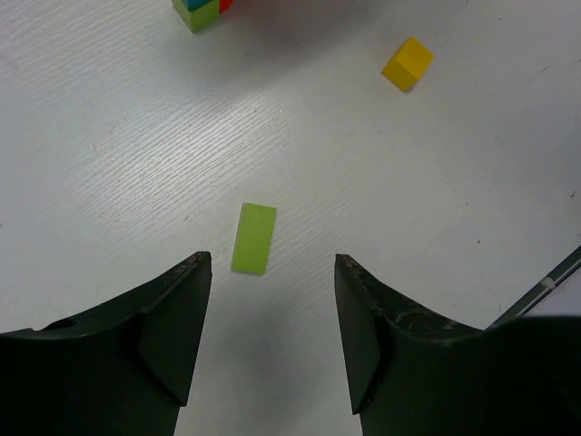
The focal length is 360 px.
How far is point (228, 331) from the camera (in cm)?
26.7
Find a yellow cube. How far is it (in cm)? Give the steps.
Location: (408, 64)
Edge pixels: (394, 52), (422, 76)
Apparent size = √((422 − 394)² + (76 − 52)²) = 37 px
Physical size ≈ 2.8 cm
Depth = focal length × physical size ÷ apparent size = 360 × 2.8 ÷ 37 = 27.2 cm
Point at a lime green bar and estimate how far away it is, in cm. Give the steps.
Location: (253, 237)
Edge pixels: (247, 272), (260, 204)
Apparent size = √((260 − 247)² + (272 − 204)²) = 69 px
Physical size ≈ 5.1 cm
Depth = focal length × physical size ÷ apparent size = 360 × 5.1 ÷ 69 = 26.6 cm
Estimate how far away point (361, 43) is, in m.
0.291
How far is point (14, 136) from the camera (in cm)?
24.2
